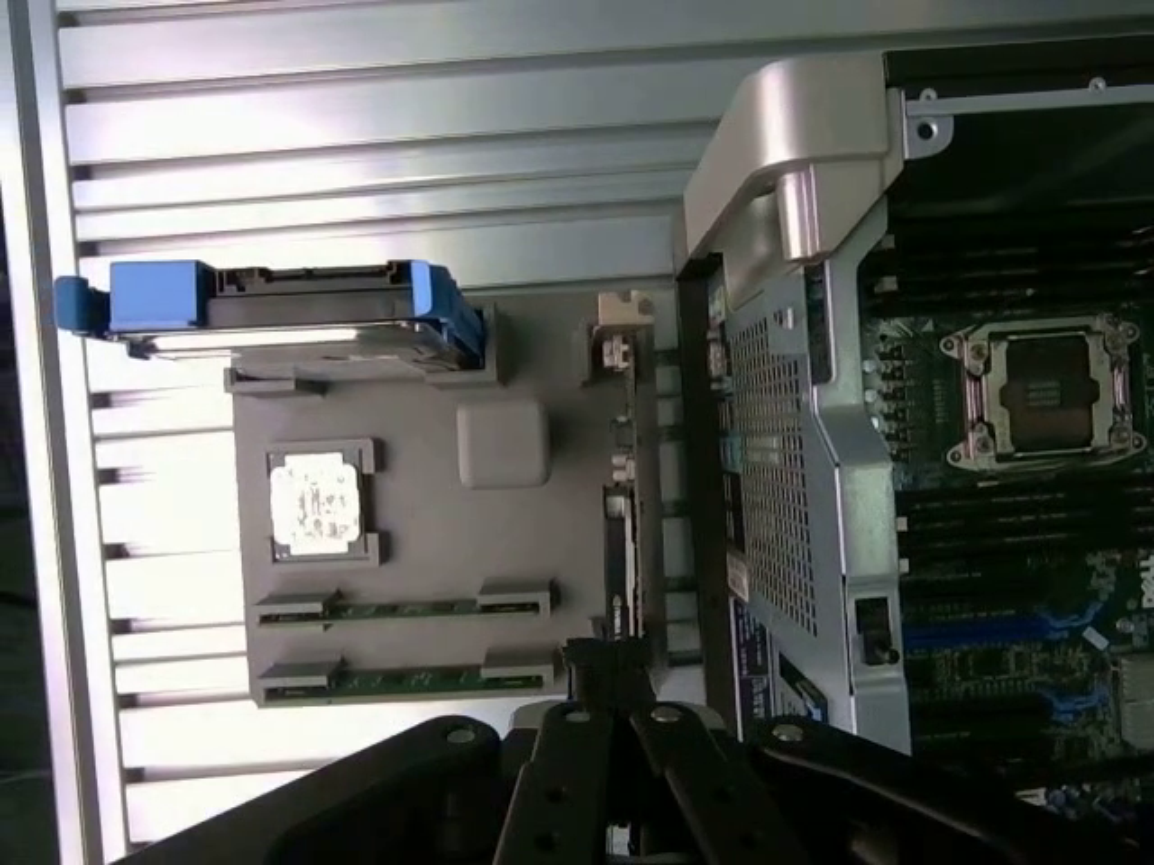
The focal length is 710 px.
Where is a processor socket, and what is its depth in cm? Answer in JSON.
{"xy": [1048, 379], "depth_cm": 35.0}
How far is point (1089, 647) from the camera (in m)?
0.36
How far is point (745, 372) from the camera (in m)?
0.30
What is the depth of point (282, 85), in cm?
36.8
